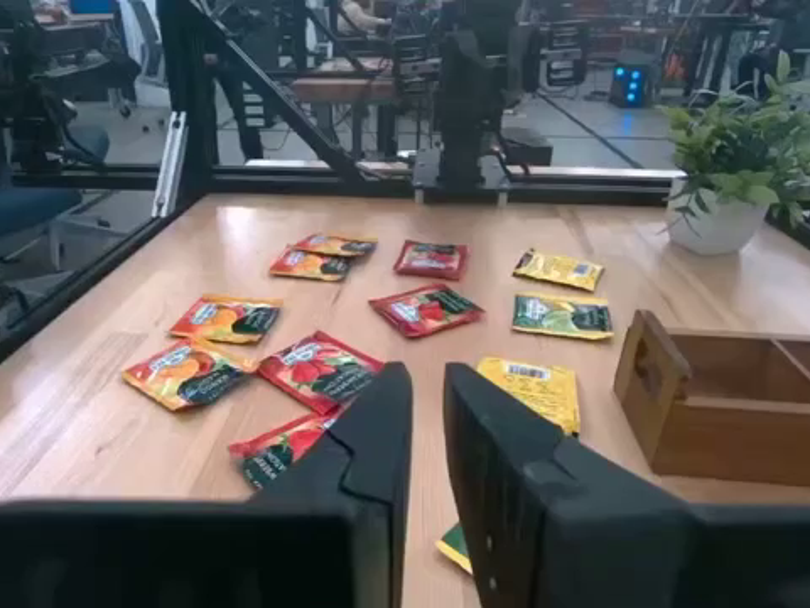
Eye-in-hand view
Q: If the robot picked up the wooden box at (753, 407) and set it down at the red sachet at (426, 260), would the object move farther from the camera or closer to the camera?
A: farther
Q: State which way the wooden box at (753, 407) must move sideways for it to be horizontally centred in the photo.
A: left
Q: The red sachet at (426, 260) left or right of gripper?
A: right
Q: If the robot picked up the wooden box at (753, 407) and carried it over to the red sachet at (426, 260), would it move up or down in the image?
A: up
